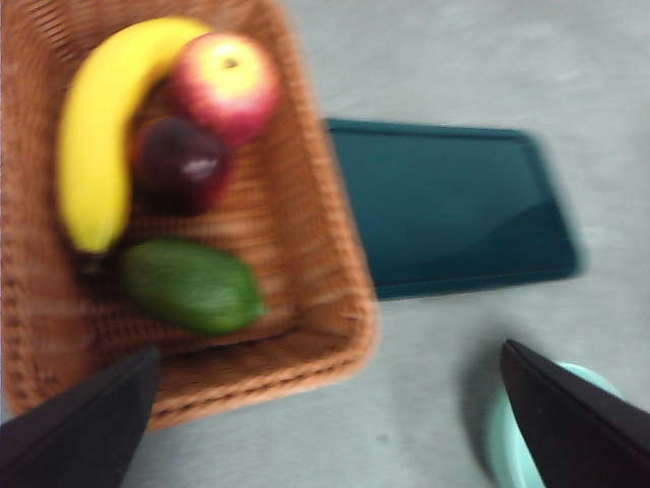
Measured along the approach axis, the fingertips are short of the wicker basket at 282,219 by 21.5 centimetres.
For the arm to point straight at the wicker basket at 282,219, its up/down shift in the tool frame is 2.9 centimetres down.
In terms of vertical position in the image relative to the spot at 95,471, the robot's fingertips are further up.
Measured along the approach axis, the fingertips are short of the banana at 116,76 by 20.2 centimetres.
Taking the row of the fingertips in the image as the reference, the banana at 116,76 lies above it.
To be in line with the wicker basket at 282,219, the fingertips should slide 3.7 centimetres left.
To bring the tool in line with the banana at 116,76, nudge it left.
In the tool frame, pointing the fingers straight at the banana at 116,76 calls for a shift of 13.6 centimetres left and 6.8 centimetres up.
